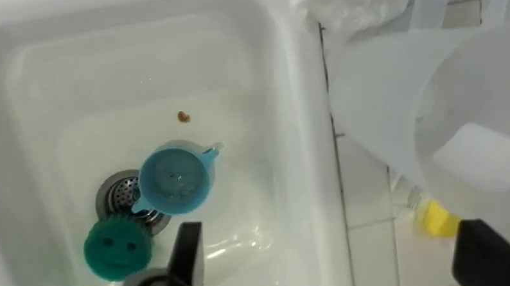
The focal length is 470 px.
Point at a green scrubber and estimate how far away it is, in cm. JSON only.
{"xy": [117, 249], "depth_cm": 67.8}
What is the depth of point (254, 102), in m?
0.64
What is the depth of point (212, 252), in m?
0.70
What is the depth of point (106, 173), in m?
0.67
